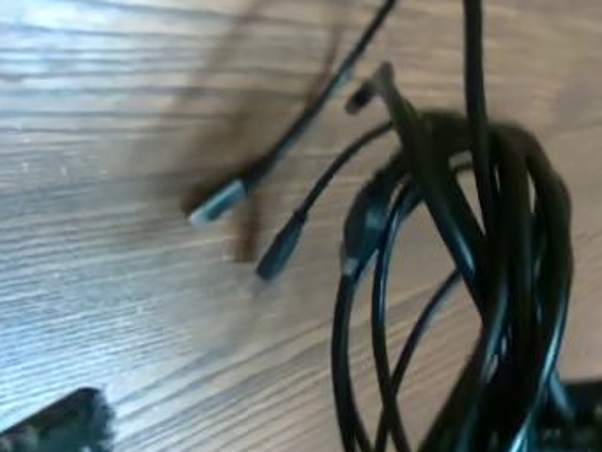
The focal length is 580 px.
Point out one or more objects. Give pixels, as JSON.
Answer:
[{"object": "cables", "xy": [477, 256]}]

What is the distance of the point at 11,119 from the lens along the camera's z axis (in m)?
0.215

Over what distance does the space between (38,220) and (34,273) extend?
0.84 inches

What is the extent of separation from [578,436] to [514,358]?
26 millimetres

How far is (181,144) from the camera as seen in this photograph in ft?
0.815

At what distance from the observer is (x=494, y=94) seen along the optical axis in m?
0.333

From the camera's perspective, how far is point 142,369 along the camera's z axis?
0.886 feet

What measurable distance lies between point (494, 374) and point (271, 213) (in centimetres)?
17.6

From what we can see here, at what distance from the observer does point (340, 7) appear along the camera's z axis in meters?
0.267

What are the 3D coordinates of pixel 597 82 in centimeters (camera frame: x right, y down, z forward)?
(20.7, -10.0, 38.0)

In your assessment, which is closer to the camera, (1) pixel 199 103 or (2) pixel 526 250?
(2) pixel 526 250

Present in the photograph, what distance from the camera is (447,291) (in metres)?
0.354

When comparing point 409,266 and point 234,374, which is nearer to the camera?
point 234,374

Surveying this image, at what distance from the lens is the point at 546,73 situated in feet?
1.151

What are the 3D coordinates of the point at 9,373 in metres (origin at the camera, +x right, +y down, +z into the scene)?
(-0.115, 0.058, 0.241)

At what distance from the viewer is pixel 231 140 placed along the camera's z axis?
0.259m

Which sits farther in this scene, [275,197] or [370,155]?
[370,155]

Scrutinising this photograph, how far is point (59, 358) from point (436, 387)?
0.785 feet
